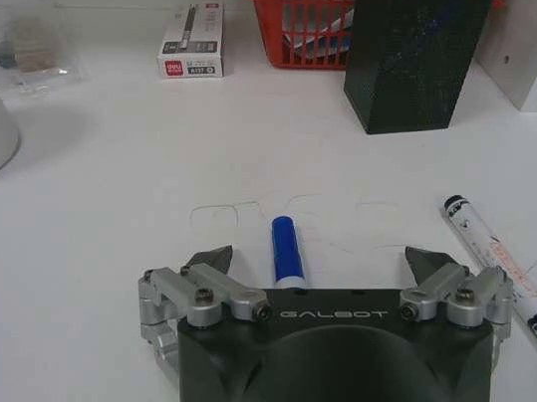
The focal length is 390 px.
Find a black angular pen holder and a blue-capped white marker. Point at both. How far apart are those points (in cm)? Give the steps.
Black angular pen holder: pixel (415, 39), depth ≈ 26.4 cm
Blue-capped white marker: pixel (289, 273), depth ≈ 19.5 cm
Difference across the image ≈ 16.3 cm
Depth difference = 26.4 - 19.5 = 6.9 cm
Distance = √(difference across the image² + depth difference²) = √(16.3² + 6.9²) = 17.7 cm
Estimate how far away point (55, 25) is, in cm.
43.3
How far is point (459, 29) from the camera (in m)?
0.262
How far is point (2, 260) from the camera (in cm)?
21.2
